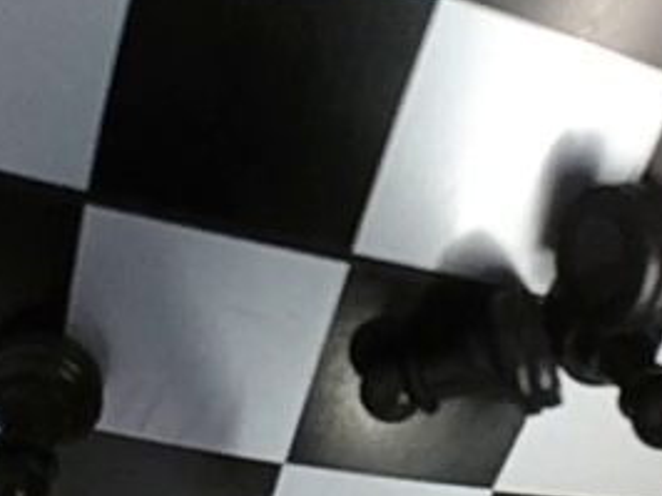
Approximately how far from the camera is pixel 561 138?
0.095m

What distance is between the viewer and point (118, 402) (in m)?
0.105

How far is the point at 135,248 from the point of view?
0.315ft

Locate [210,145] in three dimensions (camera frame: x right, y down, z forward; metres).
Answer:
(-0.013, -0.011, 0.091)

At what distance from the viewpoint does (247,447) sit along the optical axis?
0.110 metres

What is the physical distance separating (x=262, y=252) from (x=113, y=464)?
3.8 centimetres

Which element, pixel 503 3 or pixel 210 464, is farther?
pixel 210 464

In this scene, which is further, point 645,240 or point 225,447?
point 225,447

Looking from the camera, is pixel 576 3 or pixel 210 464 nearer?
pixel 576 3

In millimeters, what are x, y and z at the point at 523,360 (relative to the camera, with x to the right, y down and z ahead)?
(21, 13, 92)

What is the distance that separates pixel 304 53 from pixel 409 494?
2.56 inches

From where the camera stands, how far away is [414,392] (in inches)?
3.89

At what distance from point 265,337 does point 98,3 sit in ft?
0.145

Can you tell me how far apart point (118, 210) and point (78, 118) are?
0.038ft

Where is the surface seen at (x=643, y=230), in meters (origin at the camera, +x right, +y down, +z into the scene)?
(0.033, -0.002, 0.084)

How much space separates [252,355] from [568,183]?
44 millimetres

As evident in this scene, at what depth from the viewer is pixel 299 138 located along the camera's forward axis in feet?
0.301

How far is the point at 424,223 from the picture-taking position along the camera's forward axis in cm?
9.8

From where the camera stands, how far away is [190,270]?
9.8 centimetres

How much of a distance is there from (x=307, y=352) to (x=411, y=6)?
4.4 centimetres

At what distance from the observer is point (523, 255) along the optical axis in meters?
0.101
